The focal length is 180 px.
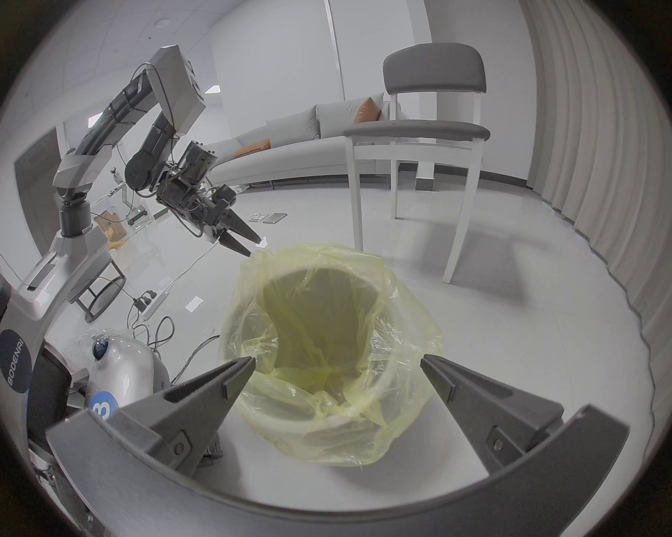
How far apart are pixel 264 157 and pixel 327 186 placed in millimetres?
698

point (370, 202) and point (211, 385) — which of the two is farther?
point (370, 202)

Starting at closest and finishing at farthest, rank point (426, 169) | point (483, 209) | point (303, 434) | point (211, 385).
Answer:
1. point (211, 385)
2. point (303, 434)
3. point (483, 209)
4. point (426, 169)

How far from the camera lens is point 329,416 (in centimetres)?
12.8

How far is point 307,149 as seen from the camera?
1.320 metres

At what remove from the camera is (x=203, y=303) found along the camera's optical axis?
23.64 inches

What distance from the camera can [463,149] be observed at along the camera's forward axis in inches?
11.94

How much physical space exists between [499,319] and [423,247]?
389 millimetres

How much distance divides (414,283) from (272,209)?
1.148m

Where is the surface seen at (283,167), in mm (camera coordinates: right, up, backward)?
(-477, 935, -1508)

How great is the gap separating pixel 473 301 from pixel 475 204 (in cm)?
89.2

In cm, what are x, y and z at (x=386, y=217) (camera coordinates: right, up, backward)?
(27.5, 27.4, -92.3)

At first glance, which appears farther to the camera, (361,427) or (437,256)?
(437,256)

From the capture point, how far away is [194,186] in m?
0.229

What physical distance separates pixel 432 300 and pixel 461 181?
1.574 metres

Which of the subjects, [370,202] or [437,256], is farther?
[370,202]

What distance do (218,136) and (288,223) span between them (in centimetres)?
280.3

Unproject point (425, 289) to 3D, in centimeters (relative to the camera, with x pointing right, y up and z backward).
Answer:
(27.8, -6.2, -52.0)

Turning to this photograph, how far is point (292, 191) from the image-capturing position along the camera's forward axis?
1597 millimetres

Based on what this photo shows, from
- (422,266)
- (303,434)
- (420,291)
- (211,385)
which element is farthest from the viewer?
(422,266)

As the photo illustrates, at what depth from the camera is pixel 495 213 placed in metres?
0.852

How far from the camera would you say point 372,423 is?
12.2 centimetres

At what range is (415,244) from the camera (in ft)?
2.326
